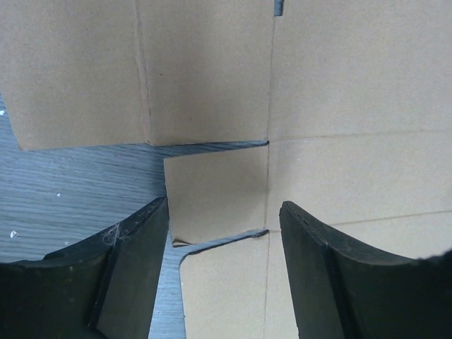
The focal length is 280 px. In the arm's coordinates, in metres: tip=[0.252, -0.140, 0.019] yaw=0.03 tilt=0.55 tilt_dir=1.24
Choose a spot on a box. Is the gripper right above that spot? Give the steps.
Box: pixel (342, 82)
Spot straight below the gripper: (218, 193)
Gap right in the image ≈ 0.067 m
Gap up in the image ≈ 0.061 m
Image right, in the arm's axes = (cos(yaw), sin(yaw)) = (cos(0.03), sin(0.03)) = (1.000, 0.030)
Image up, in the arm's axes = (-sin(yaw), cos(yaw)) = (-0.030, 1.000)
Move = gap right * image right + gap up * image up = 0.067 * (1.000, 0.030) + 0.061 * (-0.030, 1.000) = (0.065, 0.063) m
Goal = tip + move = (0.252, -0.140) + (0.065, 0.063) = (0.317, -0.077) m
Length of the move = sqrt(0.065^2 + 0.063^2) = 0.091 m
Lined up (within 0.02 m)? 0.091 >= 0.02, so no
